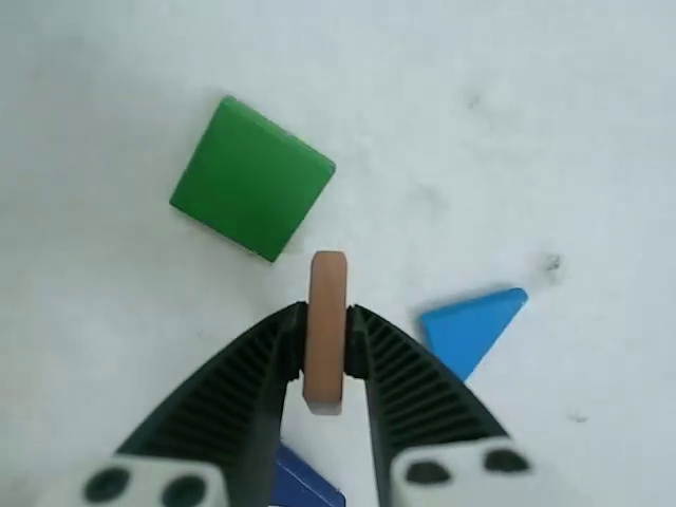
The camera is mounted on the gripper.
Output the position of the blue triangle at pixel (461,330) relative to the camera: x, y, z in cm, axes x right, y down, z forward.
[4.2, 2.7, 15.7]
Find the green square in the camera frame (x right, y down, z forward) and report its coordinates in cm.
[-2.2, -1.8, 13.4]
